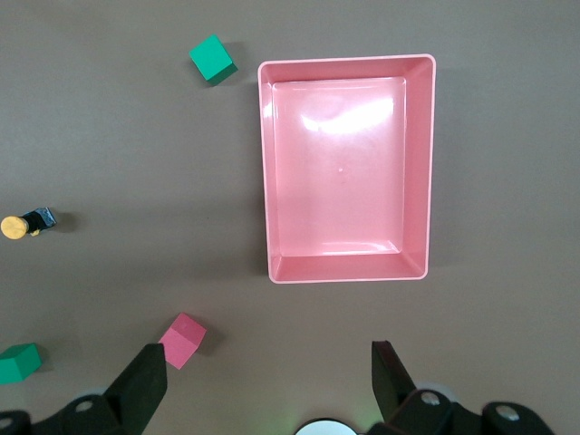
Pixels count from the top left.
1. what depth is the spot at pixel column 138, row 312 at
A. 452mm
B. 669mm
B. 669mm
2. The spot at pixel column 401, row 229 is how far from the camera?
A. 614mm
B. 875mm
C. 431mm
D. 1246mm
A. 614mm
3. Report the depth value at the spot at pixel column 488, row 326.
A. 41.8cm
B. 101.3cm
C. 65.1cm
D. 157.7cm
C. 65.1cm
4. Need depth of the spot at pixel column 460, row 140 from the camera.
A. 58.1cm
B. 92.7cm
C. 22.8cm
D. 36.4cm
A. 58.1cm
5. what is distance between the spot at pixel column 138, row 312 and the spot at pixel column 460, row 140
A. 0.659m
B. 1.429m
A. 0.659m
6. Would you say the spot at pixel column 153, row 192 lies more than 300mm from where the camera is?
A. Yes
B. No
A. Yes
